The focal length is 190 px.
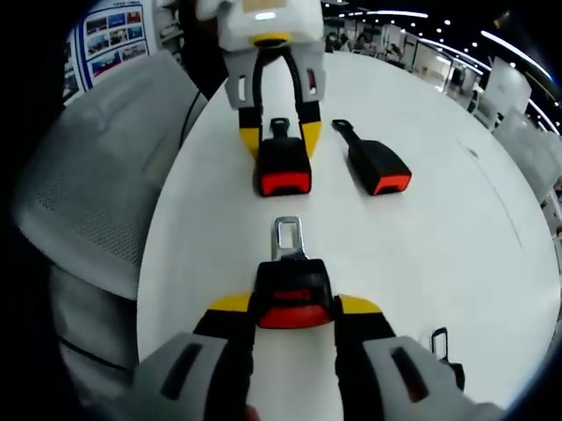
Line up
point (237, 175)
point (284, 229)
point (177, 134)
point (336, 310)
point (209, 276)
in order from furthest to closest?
point (177, 134) → point (237, 175) → point (284, 229) → point (209, 276) → point (336, 310)

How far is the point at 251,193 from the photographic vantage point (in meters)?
0.184

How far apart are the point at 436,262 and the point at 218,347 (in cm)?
19.1

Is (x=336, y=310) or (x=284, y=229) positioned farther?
(x=284, y=229)

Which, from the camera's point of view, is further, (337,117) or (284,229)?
(337,117)

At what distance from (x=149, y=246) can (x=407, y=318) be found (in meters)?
0.248

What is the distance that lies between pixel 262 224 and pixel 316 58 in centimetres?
16.3

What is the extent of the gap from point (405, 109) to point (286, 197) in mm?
413

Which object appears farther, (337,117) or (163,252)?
(337,117)

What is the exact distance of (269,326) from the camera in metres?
0.101

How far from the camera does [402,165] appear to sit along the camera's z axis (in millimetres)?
164

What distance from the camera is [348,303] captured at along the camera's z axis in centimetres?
9.3

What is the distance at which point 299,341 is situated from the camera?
110mm

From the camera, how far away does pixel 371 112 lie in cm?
29.9

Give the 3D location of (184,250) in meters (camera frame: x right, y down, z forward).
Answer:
(-0.094, 0.032, 0.150)

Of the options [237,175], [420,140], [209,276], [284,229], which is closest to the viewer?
[209,276]

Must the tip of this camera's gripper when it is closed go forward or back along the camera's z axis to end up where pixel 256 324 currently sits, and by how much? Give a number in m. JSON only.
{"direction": "back", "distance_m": 0.023}

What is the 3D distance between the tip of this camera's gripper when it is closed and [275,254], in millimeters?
38

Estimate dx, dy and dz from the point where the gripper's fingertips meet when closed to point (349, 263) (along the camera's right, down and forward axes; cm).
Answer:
(4.6, -2.2, 1.7)

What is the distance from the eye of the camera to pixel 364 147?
18.6cm

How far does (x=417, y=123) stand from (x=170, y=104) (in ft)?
1.703

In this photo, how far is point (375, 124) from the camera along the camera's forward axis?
27.0 cm

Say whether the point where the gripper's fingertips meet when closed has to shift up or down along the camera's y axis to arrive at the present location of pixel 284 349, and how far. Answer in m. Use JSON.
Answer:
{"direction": "down", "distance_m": 0.033}

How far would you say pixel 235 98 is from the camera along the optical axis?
14.7 centimetres

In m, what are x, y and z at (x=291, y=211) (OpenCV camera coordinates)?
(0.003, -0.003, 0.171)

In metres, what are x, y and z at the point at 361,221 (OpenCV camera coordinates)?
(0.069, 0.006, 0.164)

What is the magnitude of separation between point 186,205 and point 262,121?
0.592ft
